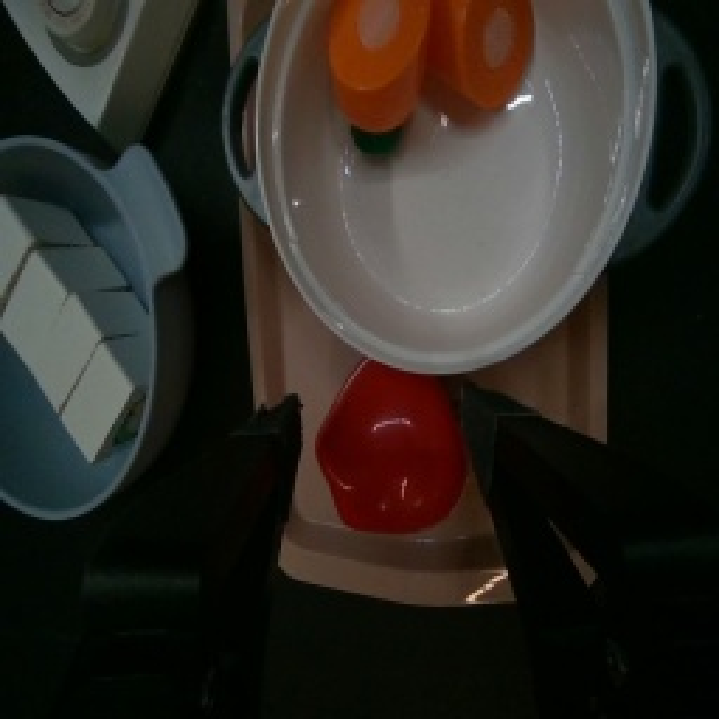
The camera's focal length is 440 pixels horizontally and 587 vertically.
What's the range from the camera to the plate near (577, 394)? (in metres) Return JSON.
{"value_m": 0.184}
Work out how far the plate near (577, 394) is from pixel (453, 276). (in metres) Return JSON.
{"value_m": 0.064}
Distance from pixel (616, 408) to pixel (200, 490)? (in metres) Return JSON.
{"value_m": 0.169}
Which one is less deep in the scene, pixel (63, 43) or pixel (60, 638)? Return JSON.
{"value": "pixel (63, 43)"}
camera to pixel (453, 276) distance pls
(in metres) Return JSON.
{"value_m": 0.191}
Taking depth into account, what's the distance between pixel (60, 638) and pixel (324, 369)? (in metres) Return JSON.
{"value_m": 0.228}
